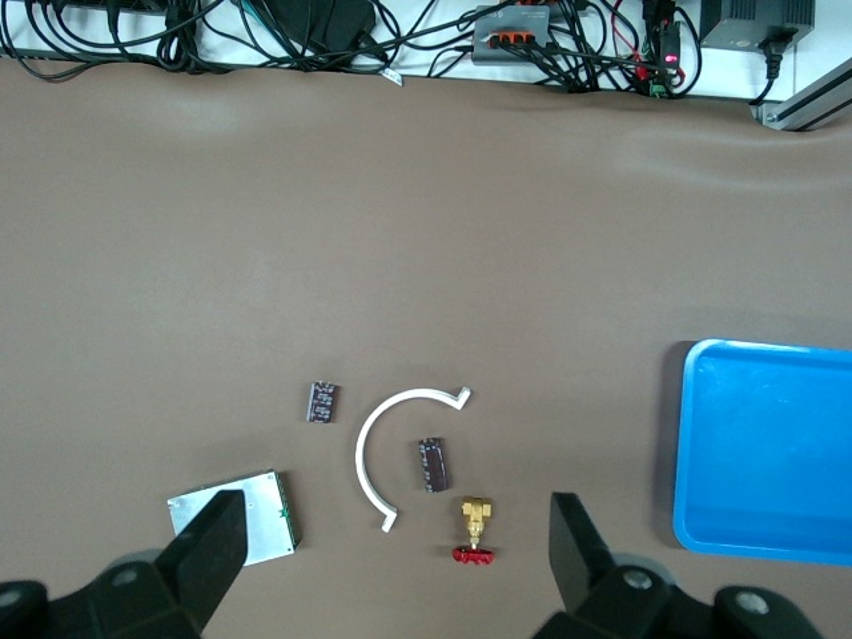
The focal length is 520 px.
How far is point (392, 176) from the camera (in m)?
0.667
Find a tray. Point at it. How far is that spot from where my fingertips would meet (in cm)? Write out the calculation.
Where the fingertips would meet: pixel (397, 520), depth ~ 16.4 cm
Tray: pixel (764, 446), depth ~ 65.9 cm
Forward = object depth - fingertip depth = 65.9 - 16.4 = 49.5 cm
Right of the fingertips ~ 44.1 cm
Down from the fingertips ~ 9.4 cm
Distance = sqrt(forward**2 + right**2 + down**2) = sqrt(49.5**2 + 44.1**2 + 9.4**2) = 67.0 cm
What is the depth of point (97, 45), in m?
0.653
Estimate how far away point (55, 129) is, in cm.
65.5
